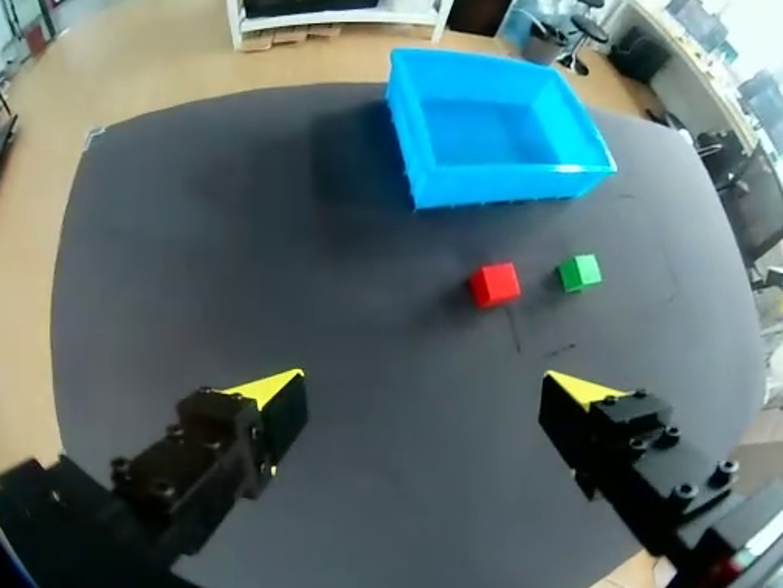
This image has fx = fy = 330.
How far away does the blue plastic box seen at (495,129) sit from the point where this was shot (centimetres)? 37.1 centimetres
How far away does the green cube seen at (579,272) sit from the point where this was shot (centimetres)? 29.6 centimetres
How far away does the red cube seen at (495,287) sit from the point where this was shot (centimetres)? 26.8 centimetres
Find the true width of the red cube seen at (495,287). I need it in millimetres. 41 millimetres
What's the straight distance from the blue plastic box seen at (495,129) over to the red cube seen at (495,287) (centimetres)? 21.1 centimetres
